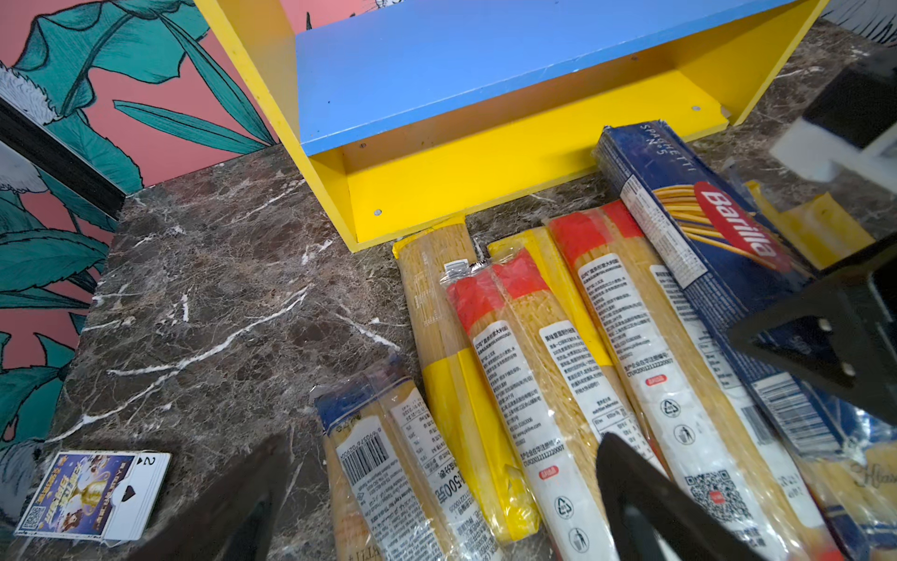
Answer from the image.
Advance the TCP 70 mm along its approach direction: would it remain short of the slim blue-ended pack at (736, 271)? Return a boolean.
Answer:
True
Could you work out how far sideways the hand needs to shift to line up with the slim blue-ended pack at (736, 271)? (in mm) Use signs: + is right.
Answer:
199
